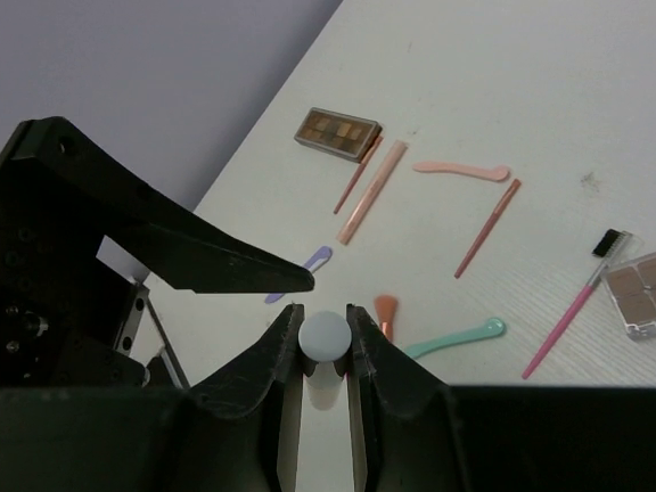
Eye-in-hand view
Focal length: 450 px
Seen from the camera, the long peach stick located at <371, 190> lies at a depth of 50cm.
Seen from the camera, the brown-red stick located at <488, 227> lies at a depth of 40cm.
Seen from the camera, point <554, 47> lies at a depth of 43cm.
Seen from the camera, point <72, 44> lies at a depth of 55cm.
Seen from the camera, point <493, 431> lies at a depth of 3cm.
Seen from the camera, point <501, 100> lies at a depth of 44cm.
